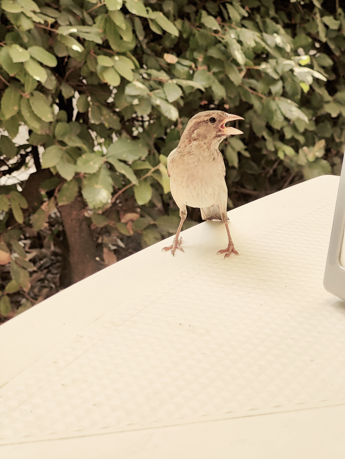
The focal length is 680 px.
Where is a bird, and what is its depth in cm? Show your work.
Location: (202, 172)
Edge pixels: (184, 250), (206, 111)
Span in the image = sqrt((206 - 184)^2 + (250 - 111)^2) = 141 px
True span: about 12.0 cm
Depth = focal length * true span / span in the image = 680 * 12.0 / 141 = 57.9 cm
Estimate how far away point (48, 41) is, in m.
0.793
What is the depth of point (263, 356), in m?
0.470
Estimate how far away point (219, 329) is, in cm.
50.0
